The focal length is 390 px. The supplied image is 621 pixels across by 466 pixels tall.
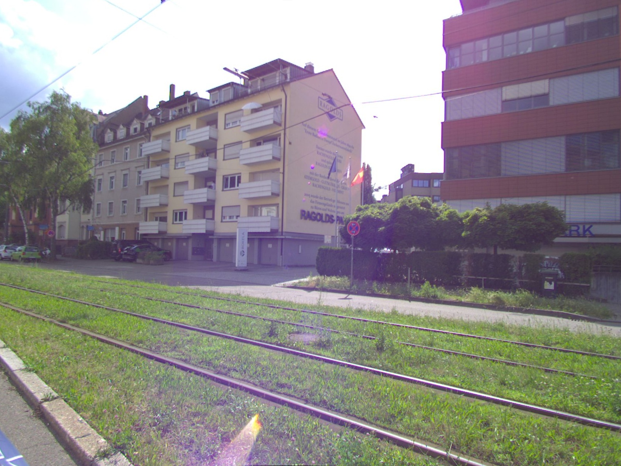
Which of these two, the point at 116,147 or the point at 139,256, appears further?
the point at 116,147

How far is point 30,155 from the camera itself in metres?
34.6

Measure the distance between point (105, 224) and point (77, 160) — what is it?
15.8m

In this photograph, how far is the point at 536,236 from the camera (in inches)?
650

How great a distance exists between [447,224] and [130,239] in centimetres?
3795

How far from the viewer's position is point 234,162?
34480 mm

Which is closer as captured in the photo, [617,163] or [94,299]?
[94,299]

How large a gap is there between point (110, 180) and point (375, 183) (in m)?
33.5

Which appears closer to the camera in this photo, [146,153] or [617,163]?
[617,163]

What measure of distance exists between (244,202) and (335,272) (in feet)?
50.3

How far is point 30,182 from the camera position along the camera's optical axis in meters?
34.4

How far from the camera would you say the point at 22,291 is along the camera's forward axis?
1141 centimetres

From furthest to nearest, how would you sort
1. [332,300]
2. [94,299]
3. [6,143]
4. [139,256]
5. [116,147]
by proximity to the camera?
[116,147]
[6,143]
[139,256]
[332,300]
[94,299]

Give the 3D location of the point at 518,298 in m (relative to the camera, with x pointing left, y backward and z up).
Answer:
(-6.65, -12.81, -2.02)

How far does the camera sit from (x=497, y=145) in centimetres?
3078

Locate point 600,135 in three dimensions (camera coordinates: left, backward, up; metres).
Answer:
(-19.96, -27.81, 6.55)

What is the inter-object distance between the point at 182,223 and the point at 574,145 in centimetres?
3373

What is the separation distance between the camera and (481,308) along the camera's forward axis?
12.8m

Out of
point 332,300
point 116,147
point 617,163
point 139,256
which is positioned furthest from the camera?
point 116,147

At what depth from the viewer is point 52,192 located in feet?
115

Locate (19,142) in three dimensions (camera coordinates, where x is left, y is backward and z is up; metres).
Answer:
(25.41, -32.49, 7.68)

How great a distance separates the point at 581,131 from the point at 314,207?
20.0 metres

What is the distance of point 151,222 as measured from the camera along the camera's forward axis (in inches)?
1679
